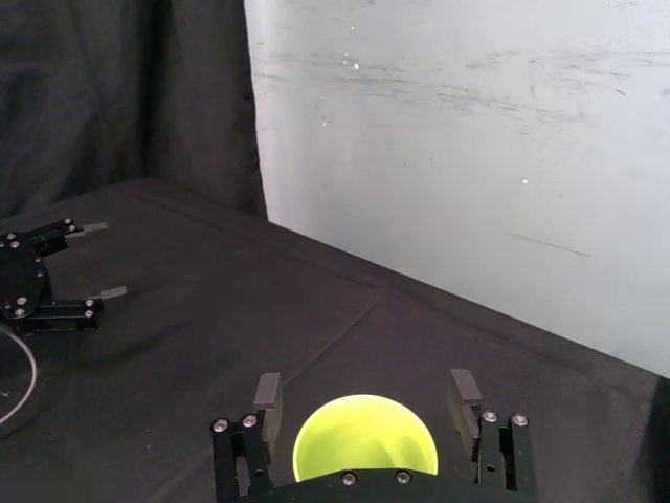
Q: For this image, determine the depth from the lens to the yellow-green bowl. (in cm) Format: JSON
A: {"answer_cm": 22.4}
